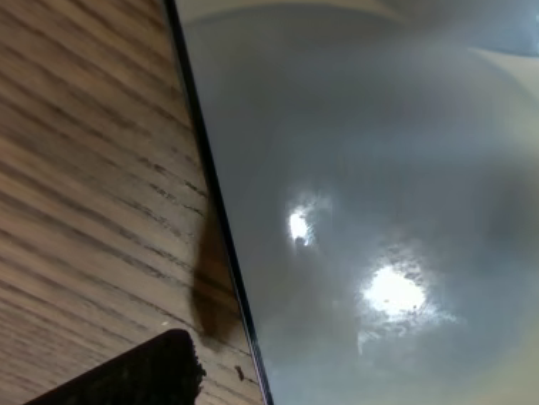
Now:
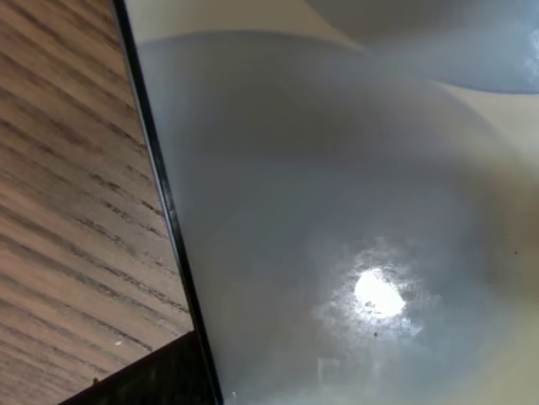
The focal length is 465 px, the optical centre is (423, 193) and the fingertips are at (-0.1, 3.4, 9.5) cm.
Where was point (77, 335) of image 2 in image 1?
[125, 317]
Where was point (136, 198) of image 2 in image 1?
[180, 180]
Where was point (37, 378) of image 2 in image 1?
[88, 358]
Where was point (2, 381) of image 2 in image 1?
[55, 362]
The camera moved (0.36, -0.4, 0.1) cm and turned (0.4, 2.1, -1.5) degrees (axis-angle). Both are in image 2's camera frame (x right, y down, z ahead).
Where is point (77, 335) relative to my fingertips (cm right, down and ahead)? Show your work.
Match in image 1: (125, 317)
Lens distortion: small
Without the rotation = (125, 317) rotated by (-0.4, -2.1, 1.5) degrees = (96, 315)
Disparity in y = 315 − 335 = -20 px
Pixels from centre = 315 − 193 = 122 px
Depth = (focal length × move down − pixels from centre × move ahead) ÷ disparity = (465 × (-0.4) − 122 × 0.1) ÷ (-20) = (-186 − 12.2) ÷ (-20) = -198.2 ÷ (-20) = 9.9 cm
Right of the camera ≈ -7.5 cm
Down from the camera ≈ 3.1 cm
From the fingertips = (right, down, depth) − fingertips = (-7.5, 3.1, 9.9) − (-0.1, 3.4, 9.5) = (-7.4, -0.3, 0.4) cm
Would closing now pinch that exact spot? no
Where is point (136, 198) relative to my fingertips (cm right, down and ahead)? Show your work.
Match in image 1: (180, 180)
Lens distortion: small, but the parallax is too slight for a reliable depth
Depth by eye ≈ 8.1 cm
Right of the camera = (x − centre x) × depth ÷ focal length = (136 − 423) × 8.1 ÷ 465 = -5.0 cm
Down from the camera = (y − centre y) × depth ÷ focal length = (198 − 193) × 8.1 ÷ 465 = 0.1 cm
From the fingertips = (right, down, depth) − fingertips = (-5.0, 0.1, 8.1) − (-0.1, 3.4, 9.5) = (-4.9, -3.3, -1.4) cm
Would closing now pinch that exact spot? no
